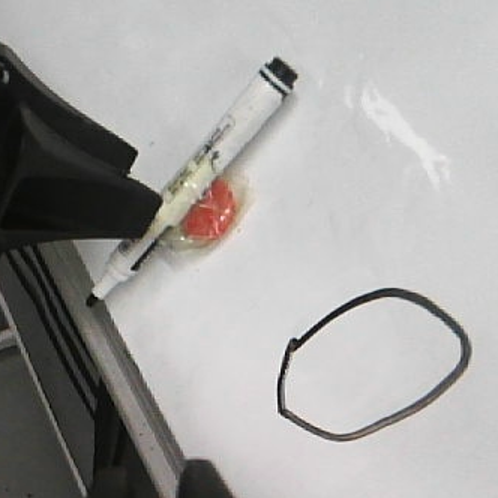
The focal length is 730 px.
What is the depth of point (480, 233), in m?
0.250
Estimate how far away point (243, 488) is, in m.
0.302
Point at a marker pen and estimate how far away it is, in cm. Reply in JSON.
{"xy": [273, 84], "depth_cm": 29.0}
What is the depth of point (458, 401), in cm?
24.9
